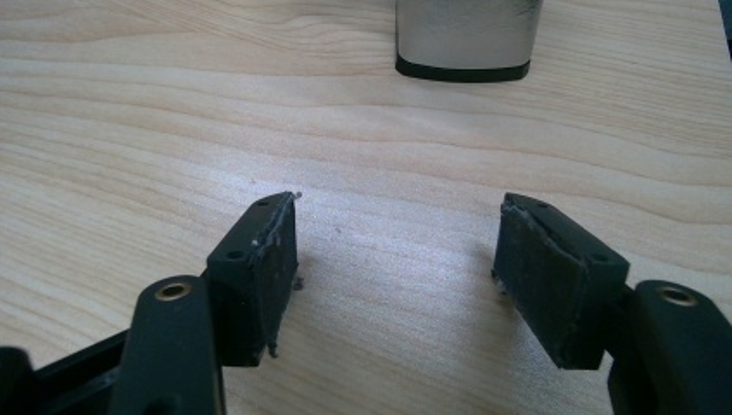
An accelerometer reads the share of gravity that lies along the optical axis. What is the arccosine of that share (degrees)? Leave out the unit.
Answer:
29
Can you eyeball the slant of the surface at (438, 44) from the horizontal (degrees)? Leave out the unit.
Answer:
67
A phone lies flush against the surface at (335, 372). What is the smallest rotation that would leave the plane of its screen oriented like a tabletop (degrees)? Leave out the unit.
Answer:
0
